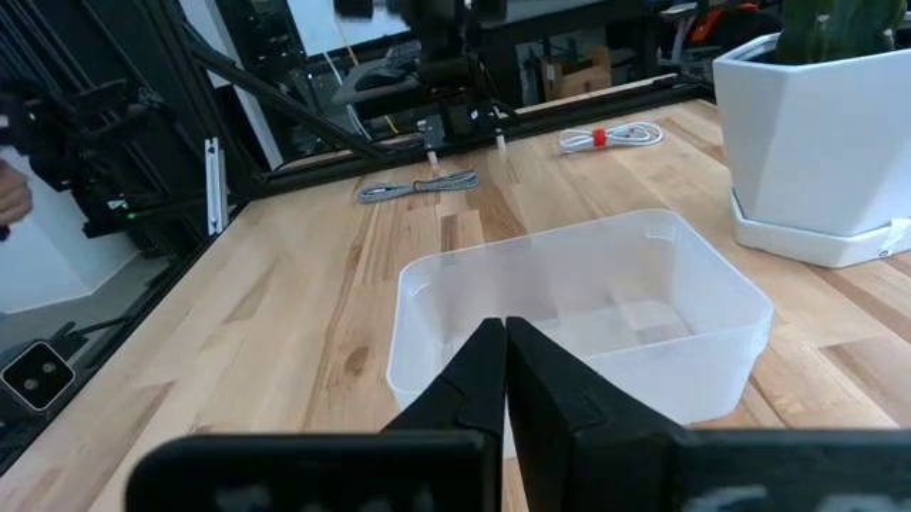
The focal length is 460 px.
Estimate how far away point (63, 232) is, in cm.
265.7
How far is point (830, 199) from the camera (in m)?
0.308
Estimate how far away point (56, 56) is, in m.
2.238
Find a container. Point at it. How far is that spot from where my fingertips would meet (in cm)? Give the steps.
Where the fingertips would meet: at (508, 335), depth ≈ 10.9 cm
Container: at (621, 283), depth ≈ 34.7 cm
Ahead = object depth - fingertip depth = 34.7 - 10.9 = 23.8 cm
Right of the fingertips ≈ 10.8 cm
Down from the fingertips ≈ 0.2 cm
Distance = √(ahead² + right² + down²) = √(23.8² + 10.8² + 0.2²) = 26.1 cm
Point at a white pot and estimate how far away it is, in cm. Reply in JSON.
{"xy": [817, 115], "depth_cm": 28.2}
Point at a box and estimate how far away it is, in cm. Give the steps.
Position in the image: (567, 83)
Edge pixels: (543, 80), (610, 64)
Apparent size = √((610 - 543)² + (80 - 64)²) = 69 px
Physical size ≈ 46.4 cm
Distance from the camera = focal length × physical size / apparent size = 460 × 46.4 / 69 = 309.3 cm
